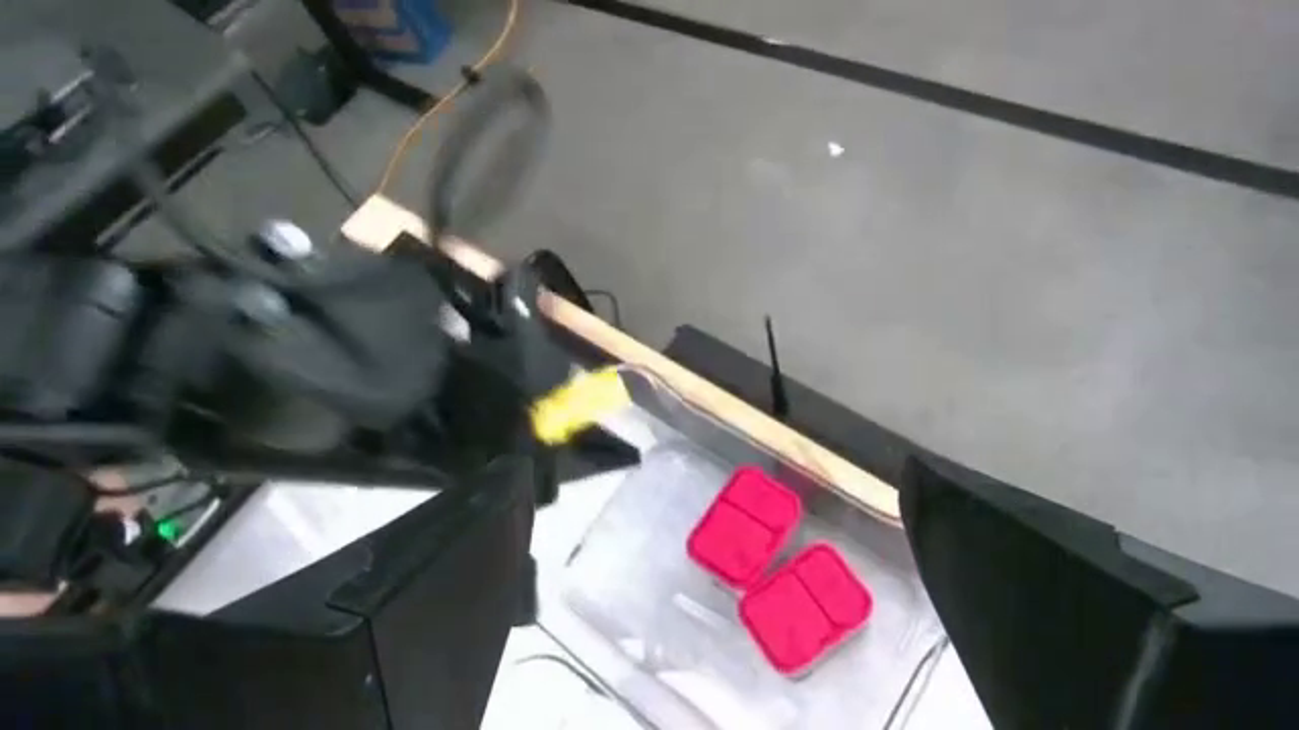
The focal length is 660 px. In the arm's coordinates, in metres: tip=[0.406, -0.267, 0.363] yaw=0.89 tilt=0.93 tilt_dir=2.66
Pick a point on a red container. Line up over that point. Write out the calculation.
Red container: at (741, 534)
Spot straight below the gripper: (822, 687)
Offset right in the image ≈ -0.033 m
Offset up in the image ≈ 0.075 m
Image right, in the arm's axes = (cos(yaw), sin(yaw)) = (cos(0.89), sin(0.89)) = (0.629, 0.777)
Image up, in the arm's axes = (-sin(yaw), cos(yaw)) = (-0.777, 0.629)
Move = offset right × image right + offset up × image up = -0.033 × (0.629, 0.777) + 0.075 × (-0.777, 0.629) = (-0.079, 0.022) m
Target = tip + move = (0.406, -0.267) + (-0.079, 0.022) = (0.327, -0.245) m
Length of the move = √((-0.079)² + 0.022²) = 0.082 m
Lined up to begin with (within 0.02 m)? 0.082 ≥ 0.02, so no
